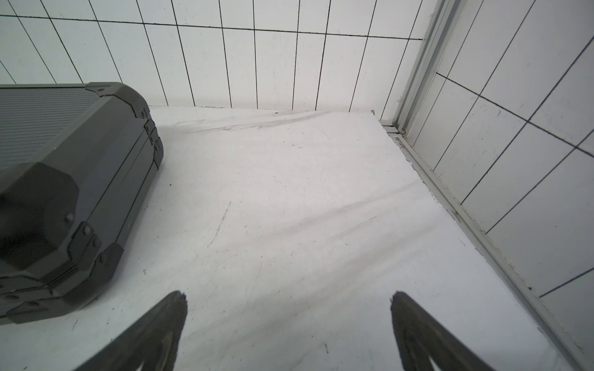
Compute the displacement from the fingertips to the black corner cap at <116, 89> in the end-effector frame. Answer in mm.
=> 195 mm left, 74 mm up and 180 mm forward.
